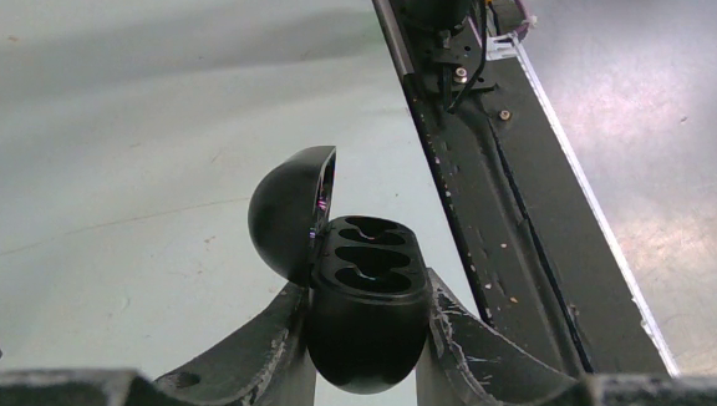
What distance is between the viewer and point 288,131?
459 millimetres

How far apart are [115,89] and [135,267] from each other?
0.169m

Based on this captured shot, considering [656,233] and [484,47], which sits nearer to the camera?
[656,233]

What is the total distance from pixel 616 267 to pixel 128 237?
0.375m

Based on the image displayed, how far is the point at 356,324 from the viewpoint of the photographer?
0.339ft

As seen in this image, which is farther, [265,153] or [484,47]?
[484,47]

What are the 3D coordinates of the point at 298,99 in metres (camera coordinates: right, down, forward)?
(-0.053, -0.092, 0.478)

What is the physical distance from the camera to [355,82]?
1.620 ft

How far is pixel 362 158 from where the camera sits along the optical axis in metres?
0.452

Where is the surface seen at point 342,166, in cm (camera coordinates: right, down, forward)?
(-1.2, -3.0, 44.6)

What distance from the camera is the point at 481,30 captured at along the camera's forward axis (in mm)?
517

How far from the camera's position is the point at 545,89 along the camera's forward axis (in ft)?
1.671

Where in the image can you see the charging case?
(372, 278)

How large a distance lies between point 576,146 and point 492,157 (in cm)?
8.4

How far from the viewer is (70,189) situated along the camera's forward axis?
0.410 m

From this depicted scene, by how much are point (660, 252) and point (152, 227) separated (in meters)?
0.403

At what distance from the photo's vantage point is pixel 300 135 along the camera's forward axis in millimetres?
458

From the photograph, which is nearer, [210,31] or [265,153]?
[265,153]
